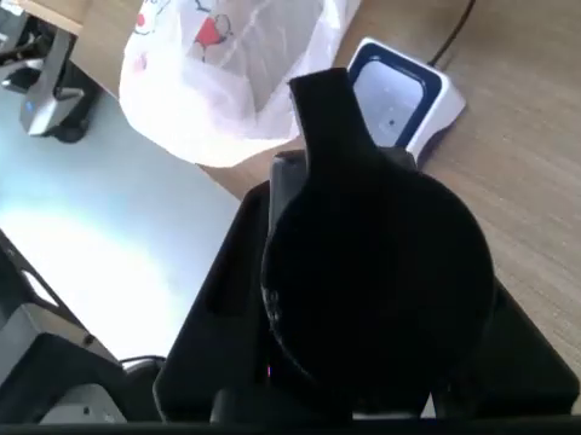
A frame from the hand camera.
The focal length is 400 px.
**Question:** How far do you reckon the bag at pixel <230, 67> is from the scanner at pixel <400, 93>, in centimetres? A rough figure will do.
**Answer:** ~25 cm.

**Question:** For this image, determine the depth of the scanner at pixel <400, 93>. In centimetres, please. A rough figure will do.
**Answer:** ~33 cm.

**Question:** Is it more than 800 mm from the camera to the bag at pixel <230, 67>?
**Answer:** No.

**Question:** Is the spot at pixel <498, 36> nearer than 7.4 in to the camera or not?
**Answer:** No.

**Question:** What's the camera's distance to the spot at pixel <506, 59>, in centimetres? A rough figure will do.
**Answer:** ~35 cm.

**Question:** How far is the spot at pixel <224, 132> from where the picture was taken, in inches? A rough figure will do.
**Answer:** ~18 in.

